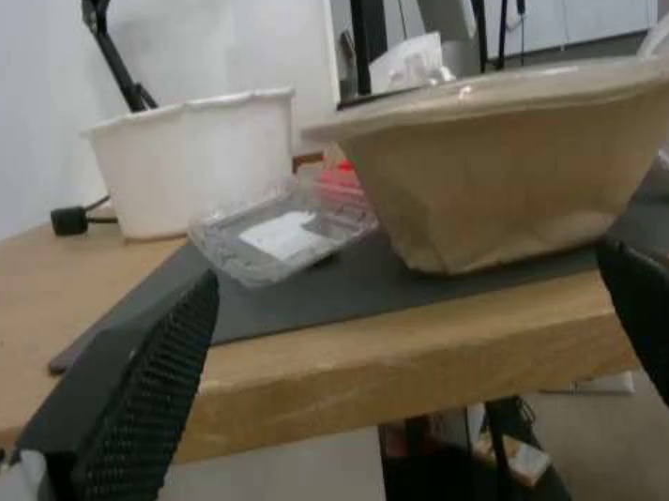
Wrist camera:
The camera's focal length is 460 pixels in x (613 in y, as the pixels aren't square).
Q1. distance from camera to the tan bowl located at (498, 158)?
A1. 18.3 cm

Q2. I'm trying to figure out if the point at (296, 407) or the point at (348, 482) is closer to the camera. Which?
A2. the point at (296, 407)

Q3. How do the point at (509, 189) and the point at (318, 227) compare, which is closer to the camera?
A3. the point at (509, 189)

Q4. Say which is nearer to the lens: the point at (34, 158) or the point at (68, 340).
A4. the point at (68, 340)

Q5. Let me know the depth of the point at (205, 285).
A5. 11.7 cm

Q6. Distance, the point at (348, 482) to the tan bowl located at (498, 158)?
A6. 85.5 cm

